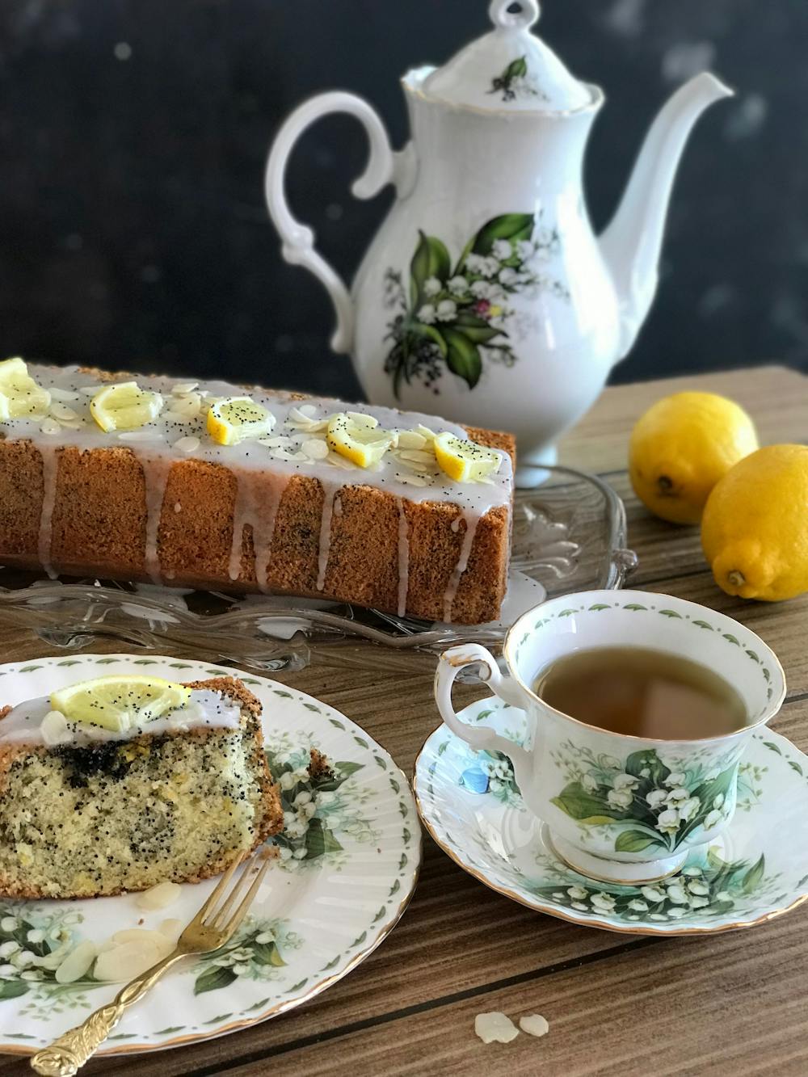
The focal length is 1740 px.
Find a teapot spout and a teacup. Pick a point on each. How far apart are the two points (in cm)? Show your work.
Teapot spout: at (652, 204), depth ≈ 82.6 cm
Teacup: at (613, 769), depth ≈ 54.1 cm
Gap in the image plane ≈ 23.7 cm
Depth gap = 82.6 - 54.1 = 28.5 cm
Straight-line distance = sqrt(gap in the image plane^2 + depth gap^2) = sqrt(23.7^2 + 28.5^2) = 37.1 cm
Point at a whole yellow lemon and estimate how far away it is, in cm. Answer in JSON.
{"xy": [687, 452], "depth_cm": 78.9}
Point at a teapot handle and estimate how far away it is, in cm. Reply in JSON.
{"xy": [360, 188], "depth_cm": 81.1}
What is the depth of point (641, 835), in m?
0.548
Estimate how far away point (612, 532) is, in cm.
75.0
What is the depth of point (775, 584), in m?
0.725
